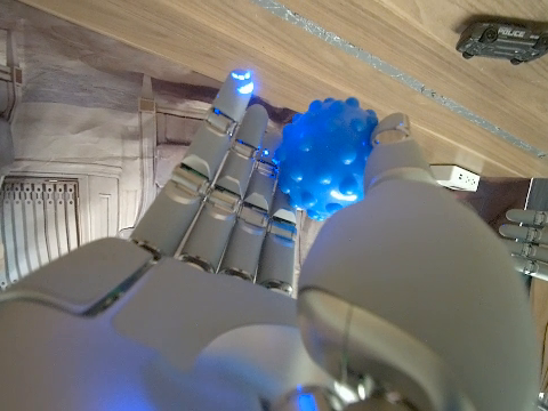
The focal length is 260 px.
In this picture, how far from the camera is the spot at pixel (x=114, y=89)?
Answer: ~424 mm
Tell me the distance between the camera and the spot at pixel (x=98, y=214).
Answer: ~417 mm
At what distance from the camera does the spot at pixel (x=122, y=190) appear?
Answer: ~428 mm
For this image, is the spot at pixel (x=392, y=96) less than 700 mm away from the camera? Write 1 for yes and 0 for no.
Answer: 1
Using depth, how far is the spot at pixel (x=122, y=190) from the spot at pixel (x=392, y=96)?
Answer: ~481 mm
Is the spot at pixel (x=454, y=19) at less than 400 mm from the camera? Write 1 for yes and 0 for no.
Answer: 1
For this image, determine the depth of the spot at pixel (x=167, y=26).
Answer: ~373 mm
